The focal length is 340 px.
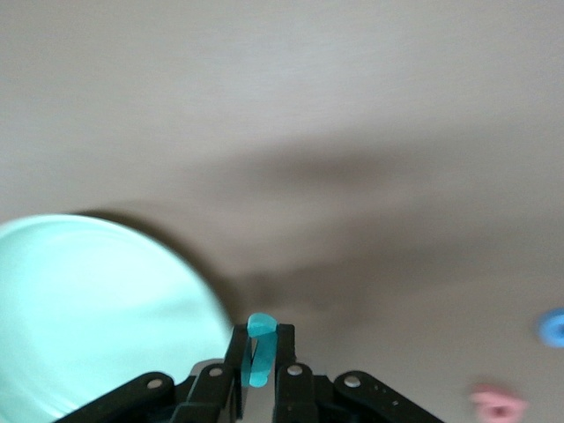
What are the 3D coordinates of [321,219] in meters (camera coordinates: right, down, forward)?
(0.023, 0.003, 0.218)

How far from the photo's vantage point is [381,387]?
10.6 centimetres

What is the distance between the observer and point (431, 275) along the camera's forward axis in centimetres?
22.2

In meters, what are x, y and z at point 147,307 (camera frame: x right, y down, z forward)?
(-0.096, 0.065, 0.239)

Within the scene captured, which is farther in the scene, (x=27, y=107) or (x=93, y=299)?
(x=93, y=299)

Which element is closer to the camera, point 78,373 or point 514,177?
point 514,177

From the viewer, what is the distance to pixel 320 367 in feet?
0.809

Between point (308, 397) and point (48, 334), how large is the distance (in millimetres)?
242

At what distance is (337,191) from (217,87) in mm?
95

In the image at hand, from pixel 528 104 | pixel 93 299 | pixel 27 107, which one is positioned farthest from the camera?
pixel 93 299

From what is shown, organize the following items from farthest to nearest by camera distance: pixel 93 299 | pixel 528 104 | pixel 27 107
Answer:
pixel 93 299 > pixel 27 107 > pixel 528 104

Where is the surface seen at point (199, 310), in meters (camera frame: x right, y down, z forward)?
(-0.059, 0.066, 0.234)

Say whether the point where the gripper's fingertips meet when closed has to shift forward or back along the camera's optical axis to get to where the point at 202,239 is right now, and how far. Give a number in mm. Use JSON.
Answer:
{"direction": "forward", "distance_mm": 63}

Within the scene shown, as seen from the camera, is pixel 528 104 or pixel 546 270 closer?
pixel 528 104

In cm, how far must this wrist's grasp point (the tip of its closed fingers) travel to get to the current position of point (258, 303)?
7.2

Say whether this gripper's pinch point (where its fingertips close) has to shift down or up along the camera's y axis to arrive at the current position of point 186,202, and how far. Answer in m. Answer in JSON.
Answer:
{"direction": "up", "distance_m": 0.071}

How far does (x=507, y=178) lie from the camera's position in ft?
0.662

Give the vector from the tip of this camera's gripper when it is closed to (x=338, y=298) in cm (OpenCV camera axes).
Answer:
(4.7, -0.6, 6.7)

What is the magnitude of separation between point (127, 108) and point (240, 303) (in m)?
0.146

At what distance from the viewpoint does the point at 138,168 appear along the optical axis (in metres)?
0.218

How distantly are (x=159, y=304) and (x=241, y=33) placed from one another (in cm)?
18.3

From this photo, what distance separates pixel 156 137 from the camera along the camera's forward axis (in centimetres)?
21.2

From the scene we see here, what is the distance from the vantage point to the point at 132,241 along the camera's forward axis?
0.224 meters

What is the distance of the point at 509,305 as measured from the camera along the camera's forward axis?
223 mm

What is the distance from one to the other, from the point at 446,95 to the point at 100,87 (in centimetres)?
20.5

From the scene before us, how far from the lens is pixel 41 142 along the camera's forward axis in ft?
0.719
